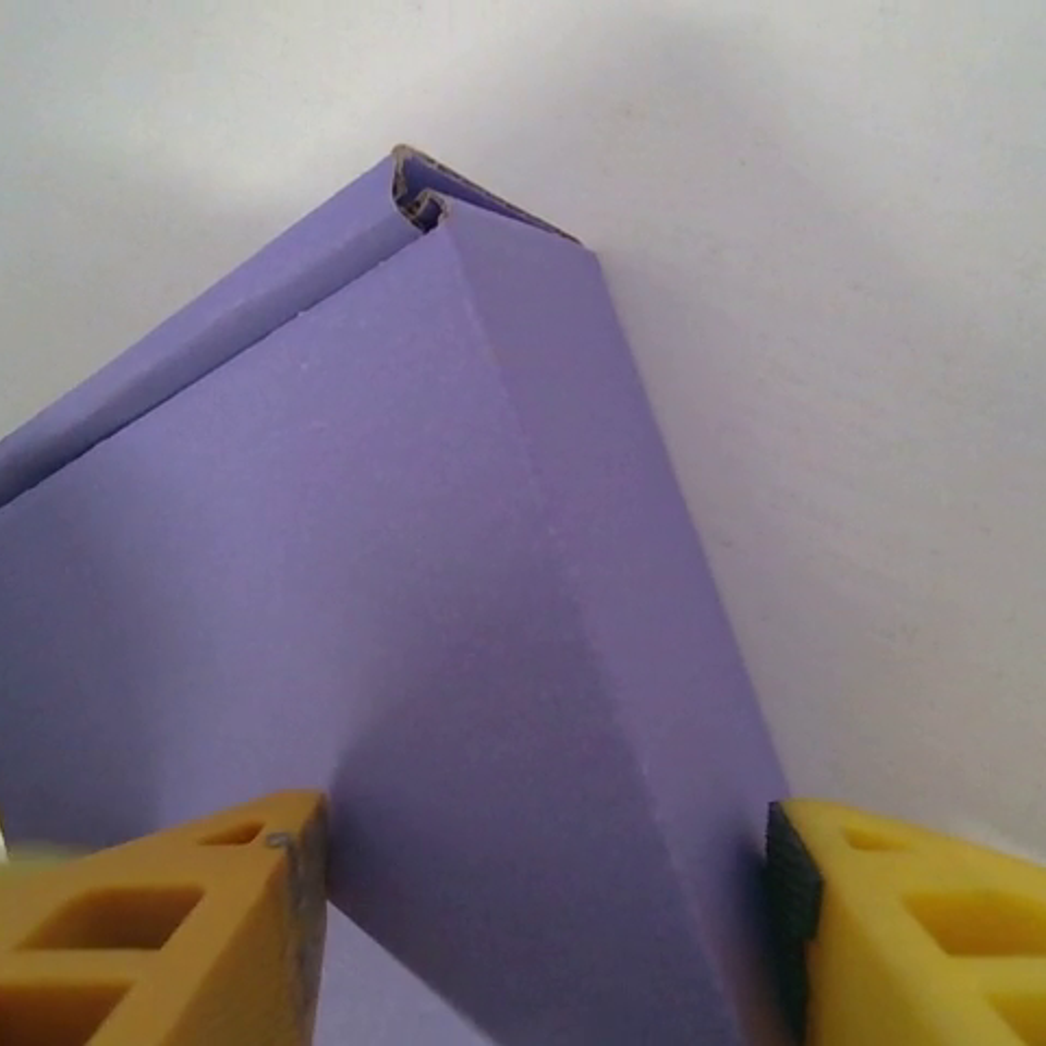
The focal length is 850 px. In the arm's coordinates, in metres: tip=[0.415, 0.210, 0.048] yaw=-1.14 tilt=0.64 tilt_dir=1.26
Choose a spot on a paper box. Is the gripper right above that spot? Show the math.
Paper box: at (351, 589)
Spot straight below the gripper: (558, 845)
Offset right in the picture ~ -0.018 m
Offset up in the picture ~ 0.029 m
Picture right, in the arm's axes = (cos(yaw), sin(yaw)) = (cos(-1.14), sin(-1.14)) = (0.418, -0.909)
Picture up, in the arm's axes = (-sin(yaw), cos(yaw)) = (0.909, 0.418)
Move = offset right * picture right + offset up * picture up = -0.018 * (0.418, -0.909) + 0.029 * (0.909, 0.418) = (0.019, 0.028) m
Goal = tip + move = (0.415, 0.210) + (0.019, 0.028) = (0.434, 0.238) m
Length of the move = sqrt(0.019**2 + 0.028**2) = 0.034 m
Lined up (within 0.02 m)? 0.034 >= 0.02, so no
